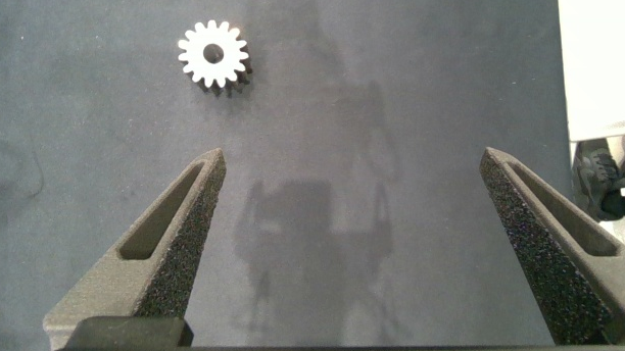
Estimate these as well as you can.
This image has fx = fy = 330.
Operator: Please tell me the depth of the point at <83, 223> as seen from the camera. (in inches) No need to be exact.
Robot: 10 inches or so.
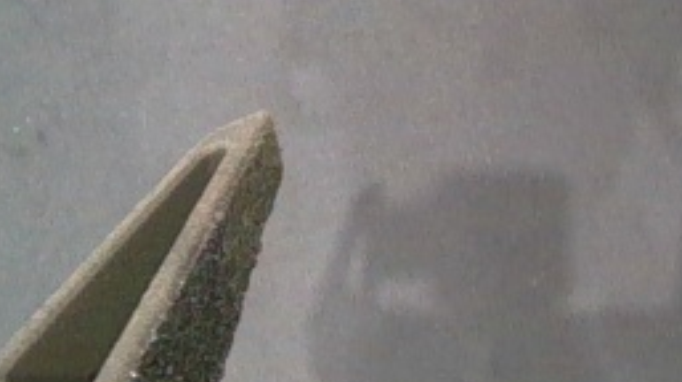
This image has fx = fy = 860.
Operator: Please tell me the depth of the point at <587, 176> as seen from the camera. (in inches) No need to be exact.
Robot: 10 inches or so.
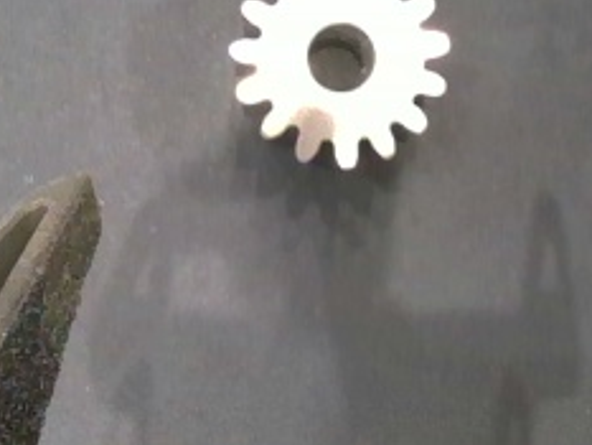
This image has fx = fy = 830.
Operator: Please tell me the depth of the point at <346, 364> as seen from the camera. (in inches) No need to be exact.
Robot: 9 inches or so.
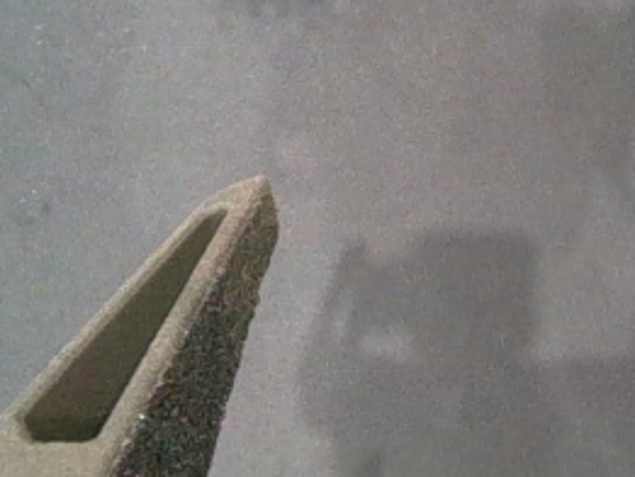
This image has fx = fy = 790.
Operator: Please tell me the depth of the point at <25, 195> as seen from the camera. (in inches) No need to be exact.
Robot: 11 inches or so.
